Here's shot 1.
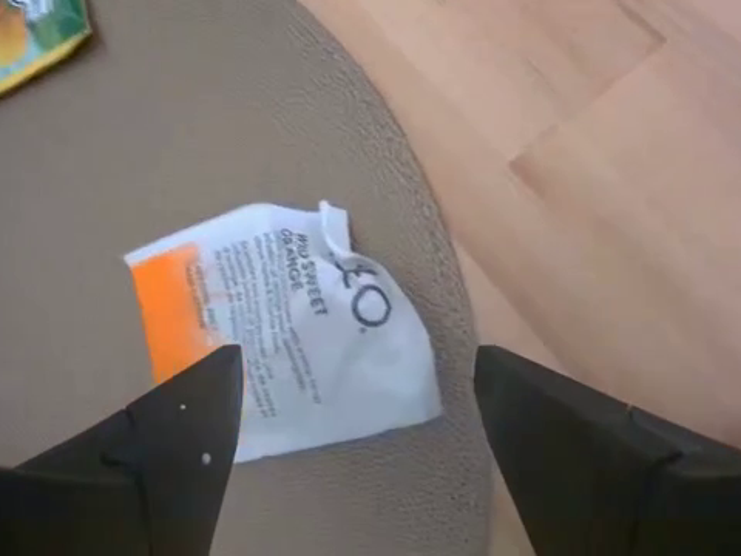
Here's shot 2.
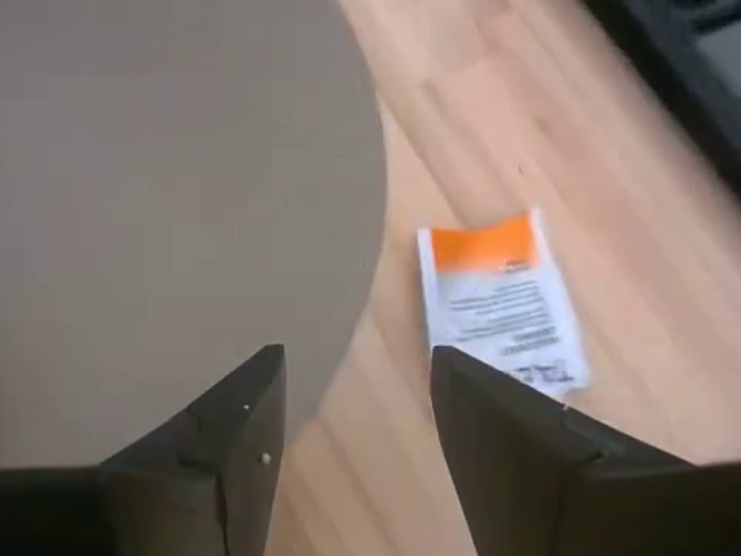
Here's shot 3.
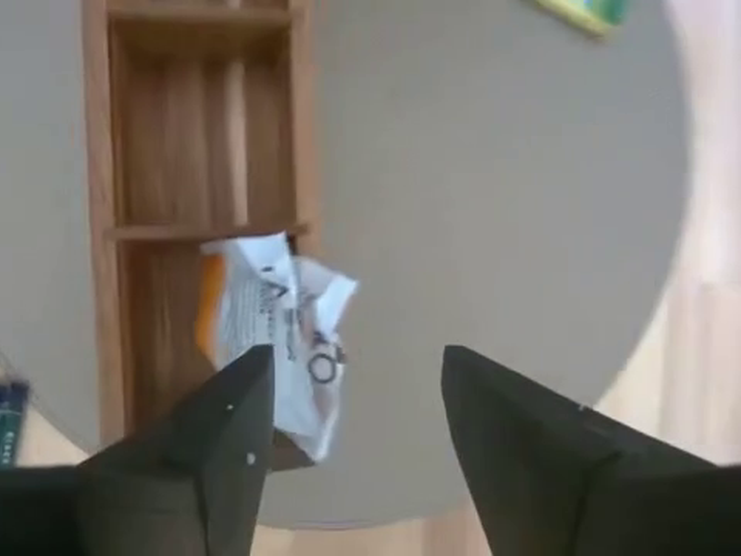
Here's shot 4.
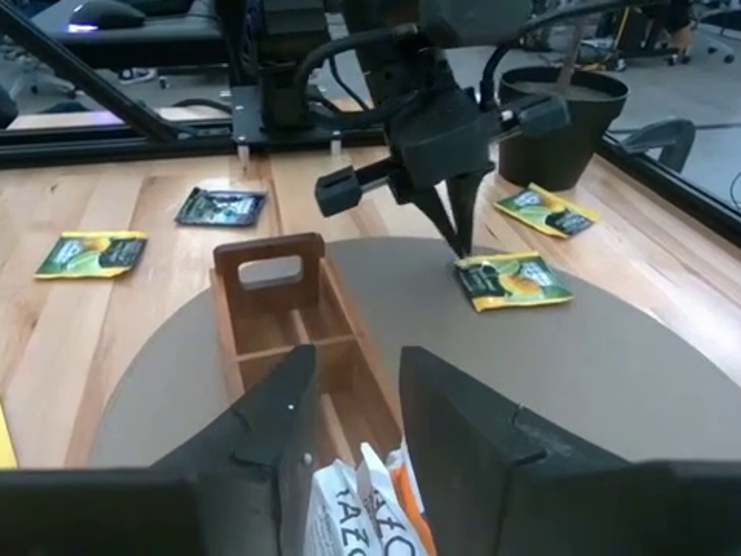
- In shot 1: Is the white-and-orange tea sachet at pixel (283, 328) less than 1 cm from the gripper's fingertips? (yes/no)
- No.
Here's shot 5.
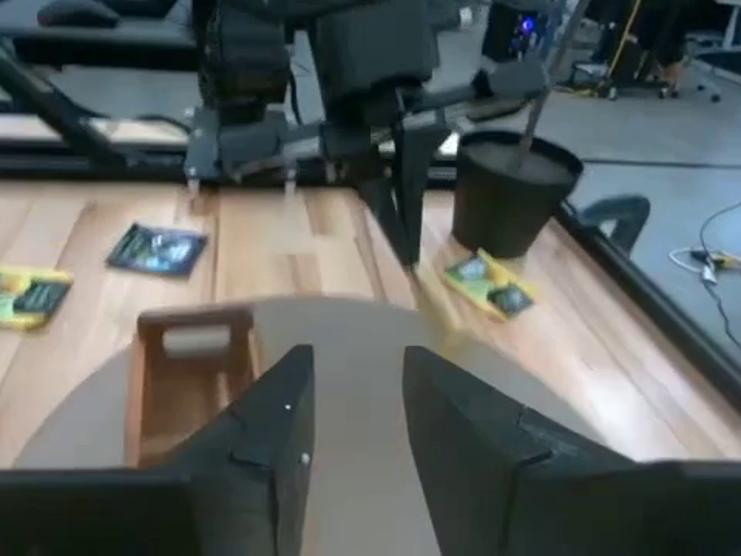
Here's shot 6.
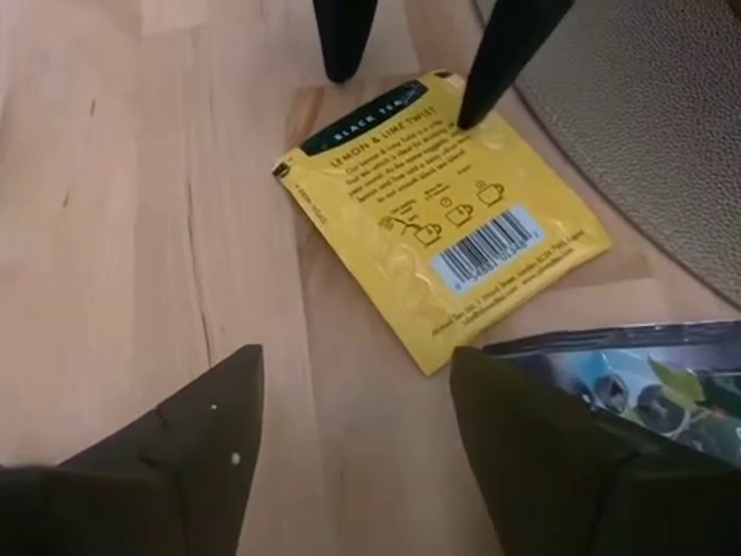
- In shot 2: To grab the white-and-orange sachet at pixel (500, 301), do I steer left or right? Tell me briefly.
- Pretty sure it's right.
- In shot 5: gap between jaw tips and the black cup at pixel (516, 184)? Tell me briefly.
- About 38.5 cm.
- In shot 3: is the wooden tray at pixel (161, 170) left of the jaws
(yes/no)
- Yes.
